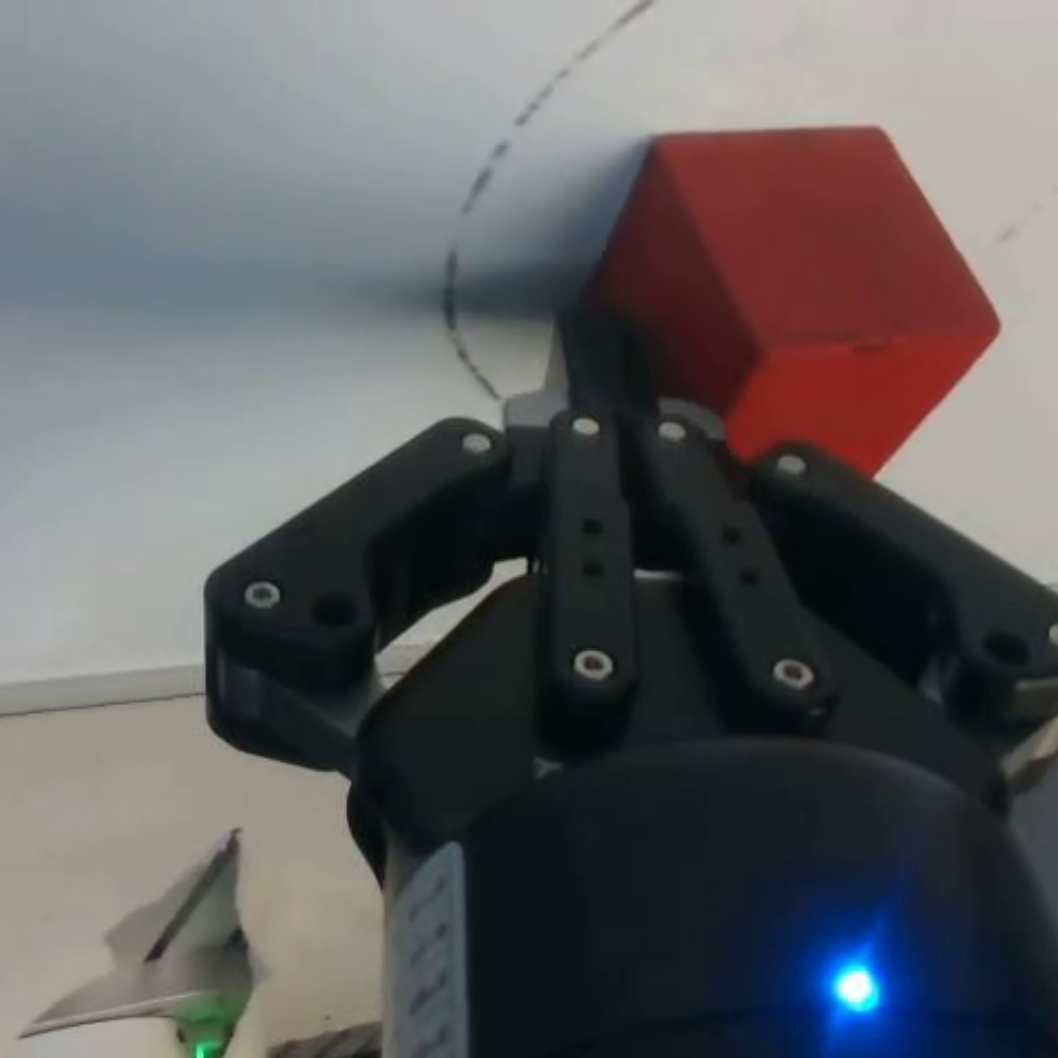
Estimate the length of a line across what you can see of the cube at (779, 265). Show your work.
Actual size: about 7.0 cm
Endpoints: (650, 149), (936, 406)
Apparent size = sqrt((936 - 650)^2 + (406 - 149)^2) = 385 px
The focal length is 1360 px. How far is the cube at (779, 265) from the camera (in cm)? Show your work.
Depth = focal length * actual size / apparent size = 1360 * 7.0 / 385 = 24.7 cm
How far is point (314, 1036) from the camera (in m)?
0.905
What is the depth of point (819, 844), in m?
0.111
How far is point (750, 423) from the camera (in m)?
0.235
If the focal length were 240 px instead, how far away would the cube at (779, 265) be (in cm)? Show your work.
Depth = focal length * actual size / apparent size = 240 * 7.0 / 385 = 4.4 cm
